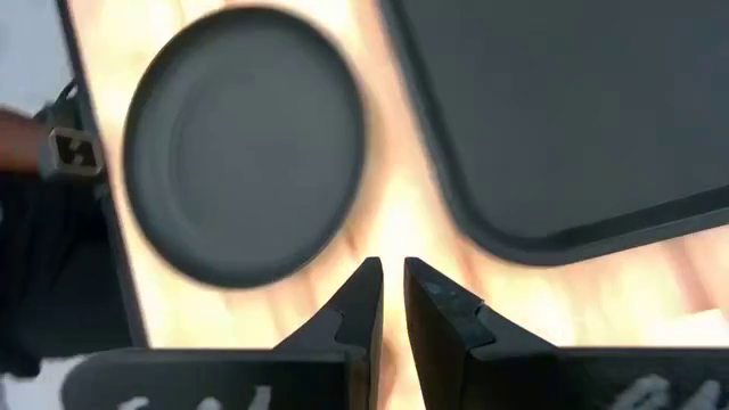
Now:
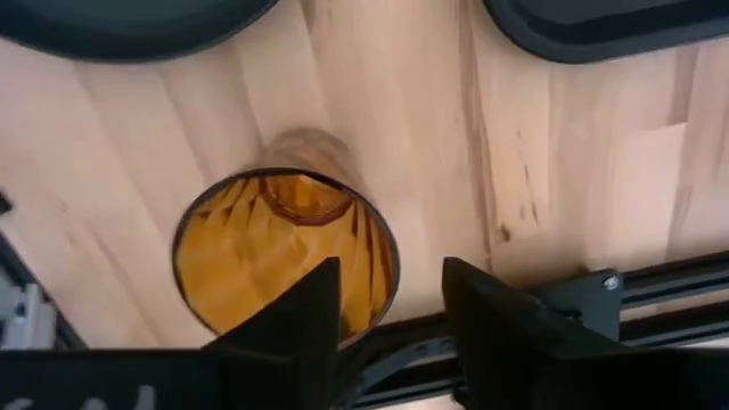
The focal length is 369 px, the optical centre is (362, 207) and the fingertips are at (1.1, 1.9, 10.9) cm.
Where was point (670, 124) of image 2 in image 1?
[695, 311]
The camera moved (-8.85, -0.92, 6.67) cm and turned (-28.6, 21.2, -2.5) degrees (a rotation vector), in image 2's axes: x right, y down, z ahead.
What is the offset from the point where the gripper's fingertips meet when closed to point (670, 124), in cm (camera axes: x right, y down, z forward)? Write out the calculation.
Match in image 1: (695, 311)
Lens distortion: small
Corrected for the turn = (695, 311) rotated by (28.6, -21.2, 2.5) degrees = (499, 128)
Disparity in x = 499 − 670 = -171 px
Pixels from centre = 499 − 362 = 137 px
Depth = (focal length × move right − pixels from centre × move ahead) ÷ disparity = (369 × (-8.85) − 137 × 6.67) ÷ (-171) = (-3265.65 − 913.79) ÷ (-171) = -4179.44 ÷ (-171) = 24.4 cm
Right of the camera ≈ 20.7 cm
Down from the camera ≈ -5.6 cm
Offset = (right, down, depth) − fingertips = (20.7, -5.6, 24.4) − (1.1, 1.9, 10.9) = (19.6, -7.5, 13.5) cm
Between the fingers? no
